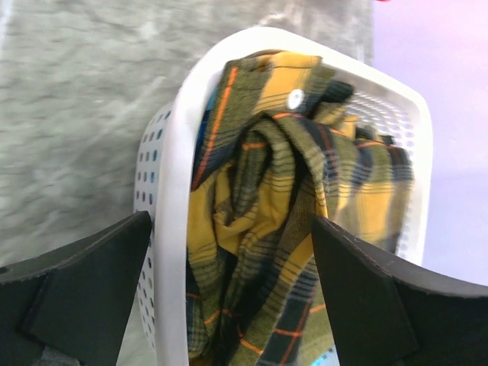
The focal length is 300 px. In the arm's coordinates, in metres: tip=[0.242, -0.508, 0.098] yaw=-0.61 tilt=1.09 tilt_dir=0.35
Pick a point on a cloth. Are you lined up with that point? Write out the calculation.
Cloth: at (275, 167)
Where the gripper would land if lowered vertically: (220, 218)
Error right in the picture ≈ 0.013 m
Error up in the picture ≈ 0.026 m
Picture right, in the arm's axes = (cos(yaw), sin(yaw)) = (cos(-0.61), sin(-0.61)) = (0.820, -0.573)
Picture up, in the arm's axes = (-sin(yaw), cos(yaw)) = (0.573, 0.820)
Move = error right · picture right + error up · picture up = 0.013 · (0.820, -0.573) + 0.026 · (0.573, 0.820) = (0.026, 0.014) m
Target = tip + move = (0.242, -0.508) + (0.026, 0.014) = (0.268, -0.494) m
Distance to move = √(0.026² + 0.014²) = 0.030 m
Lined up (within 0.02 m)? 0.030 ≥ 0.02, so no
